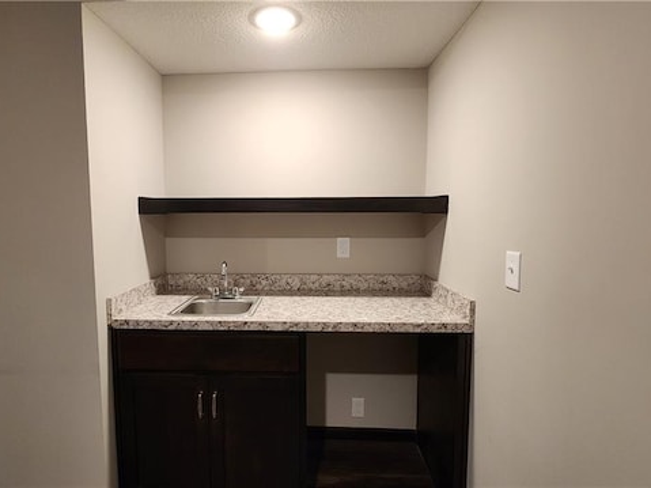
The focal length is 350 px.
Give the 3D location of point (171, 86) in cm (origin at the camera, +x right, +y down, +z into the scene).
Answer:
(-88, -90, 189)

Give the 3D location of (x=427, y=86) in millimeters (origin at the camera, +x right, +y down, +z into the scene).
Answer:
(545, -863, 1974)

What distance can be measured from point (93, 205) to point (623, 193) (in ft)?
5.15

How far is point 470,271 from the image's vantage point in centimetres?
150

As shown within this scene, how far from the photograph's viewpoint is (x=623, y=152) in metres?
0.76

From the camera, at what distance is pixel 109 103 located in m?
1.36

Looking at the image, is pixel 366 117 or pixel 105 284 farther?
pixel 366 117

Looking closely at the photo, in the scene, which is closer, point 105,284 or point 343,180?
point 105,284

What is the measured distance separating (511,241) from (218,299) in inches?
54.1

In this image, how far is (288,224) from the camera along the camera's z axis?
6.70 feet

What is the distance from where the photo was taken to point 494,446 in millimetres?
1313

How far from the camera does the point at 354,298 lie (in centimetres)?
191

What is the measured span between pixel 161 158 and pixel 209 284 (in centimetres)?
79

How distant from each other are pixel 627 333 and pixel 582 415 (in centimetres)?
25

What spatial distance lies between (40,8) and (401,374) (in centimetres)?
243

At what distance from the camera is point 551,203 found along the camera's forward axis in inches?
38.7

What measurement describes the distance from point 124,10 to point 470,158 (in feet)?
4.83

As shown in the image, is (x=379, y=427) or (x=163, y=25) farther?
(x=379, y=427)

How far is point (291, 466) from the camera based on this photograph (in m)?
1.50

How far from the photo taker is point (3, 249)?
1.25 metres

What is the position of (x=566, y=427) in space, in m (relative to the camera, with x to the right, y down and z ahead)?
(0.60, 0.46, 0.94)
